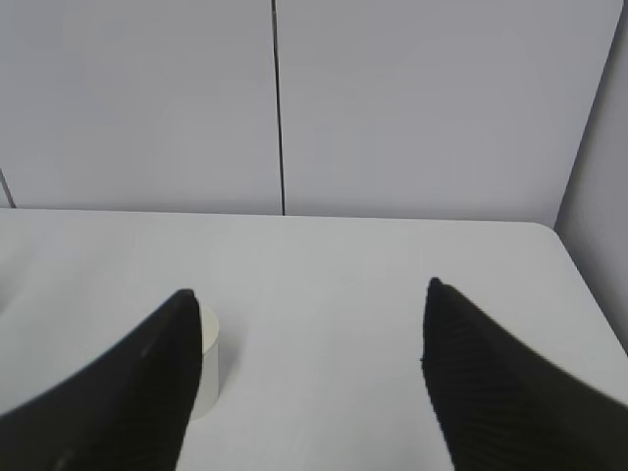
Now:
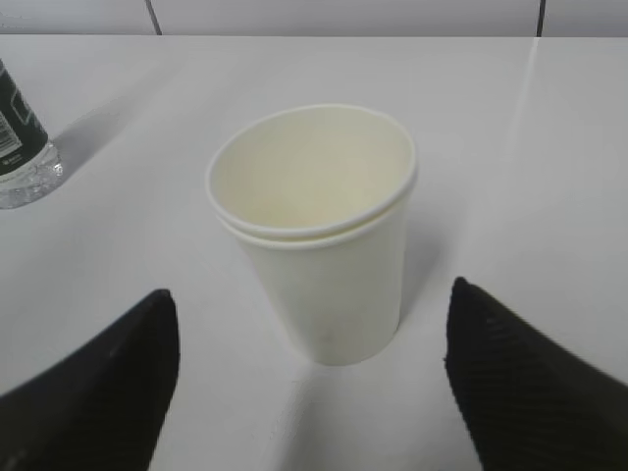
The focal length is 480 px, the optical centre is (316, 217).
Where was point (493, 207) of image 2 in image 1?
[261, 326]
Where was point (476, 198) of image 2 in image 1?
[253, 322]
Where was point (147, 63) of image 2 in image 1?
[13, 235]
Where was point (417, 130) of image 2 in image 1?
[221, 282]
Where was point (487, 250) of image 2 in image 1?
[259, 350]
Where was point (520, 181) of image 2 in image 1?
[273, 310]
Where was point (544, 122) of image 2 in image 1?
[284, 273]
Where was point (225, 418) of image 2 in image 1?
hidden
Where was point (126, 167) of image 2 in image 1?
[27, 327]
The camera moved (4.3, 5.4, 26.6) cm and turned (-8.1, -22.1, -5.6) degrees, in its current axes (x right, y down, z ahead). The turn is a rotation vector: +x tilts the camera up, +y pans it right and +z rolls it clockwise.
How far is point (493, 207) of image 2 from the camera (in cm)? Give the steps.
In image 1: (261, 326)
Lens distortion: small
Without the rotation = (261, 326) rotated by (8.1, 22.1, 5.6) degrees = (442, 261)
Parallax in y = 261 − 207 = 54 px
Pixels from centre = 261 − 217 = 44 px
Depth = (focal length × move down − pixels from centre × move ahead) / parallax = (480 × 5.4 − 44 × 26.6) / 54 = (2592 − 1170.4) / 54 = 1421.6 / 54 = 26.3 cm
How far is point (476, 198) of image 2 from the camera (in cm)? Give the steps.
In image 1: (253, 322)
Lens distortion: small
Without the rotation = (253, 322) rotated by (8.1, 22.1, 5.6) degrees = (434, 256)
Parallax in y = 256 − 198 = 58 px
Pixels from centre = 256 − 217 = 39 px
Depth = (focal length × move down − pixels from centre × move ahead) / parallax = (480 × 5.4 − 39 × 26.6) / 58 = (2592 − 1037.4) / 58 = 1554.6 / 58 = 26.8 cm
